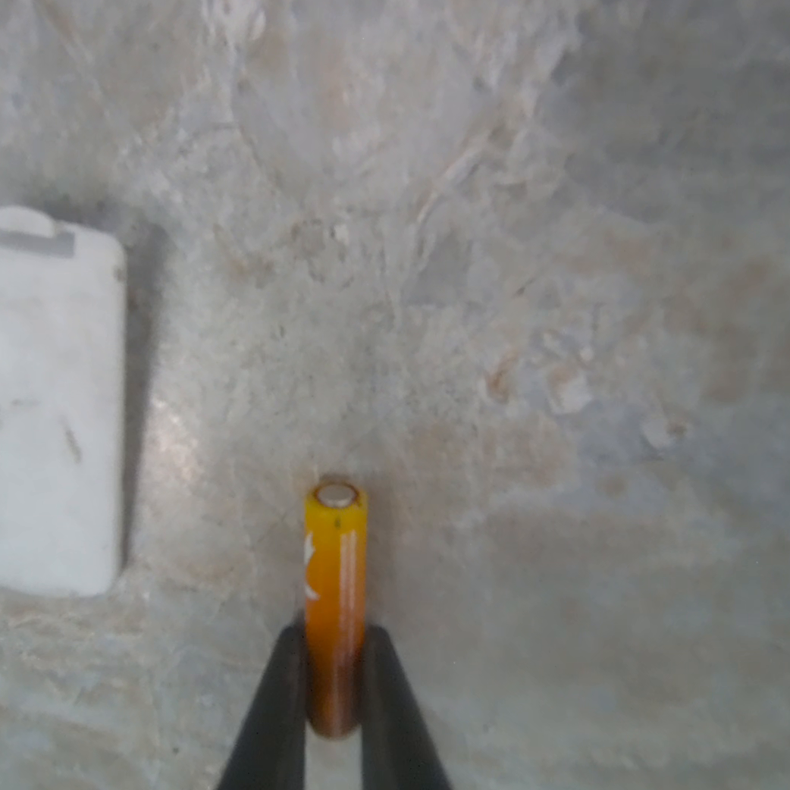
the orange battery camera distance: 8 centimeters
max dimension of the orange battery: 4 centimeters
